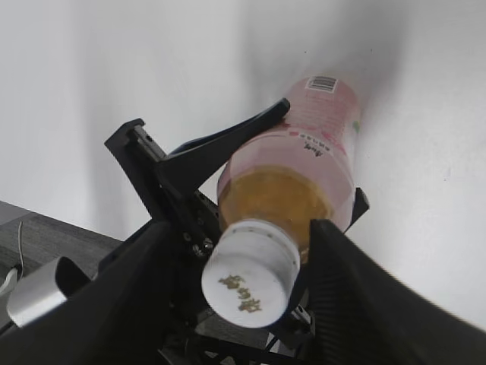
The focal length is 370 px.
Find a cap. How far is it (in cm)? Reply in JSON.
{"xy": [252, 268], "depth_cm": 11.5}
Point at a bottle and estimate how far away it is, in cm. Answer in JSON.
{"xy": [287, 179], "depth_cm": 15.2}
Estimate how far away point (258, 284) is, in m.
0.116
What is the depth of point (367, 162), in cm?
32.0
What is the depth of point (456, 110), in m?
0.274
